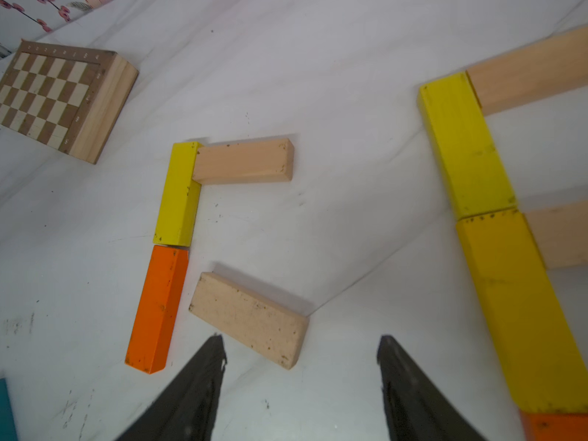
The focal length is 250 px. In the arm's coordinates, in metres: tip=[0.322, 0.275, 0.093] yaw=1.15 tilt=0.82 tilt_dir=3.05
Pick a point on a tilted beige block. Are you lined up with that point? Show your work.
Tilted beige block: at (247, 319)
Where the gripper would land, going straight down: (339, 328)
Offset right in the picture ≈ -0.061 m
Offset up in the picture ≈ 0.004 m
Picture right, in the arm's axes = (cos(yaw), sin(yaw)) = (cos(1.15), sin(1.15)) = (0.408, 0.913)
Picture up, in the arm's axes = (-sin(yaw), cos(yaw)) = (-0.913, 0.408)
Move = offset right · picture right + offset up · picture up = -0.061 · (0.408, 0.913) + 0.004 · (-0.913, 0.408) = (-0.029, -0.054) m
Goal = tip + move = (0.322, 0.275) + (-0.029, -0.054) = (0.293, 0.221) m
Distance to move = √((-0.029)² + (-0.054)²) = 0.061 m
Lined up (within 0.02 m)? 0.061 ≥ 0.02, so no
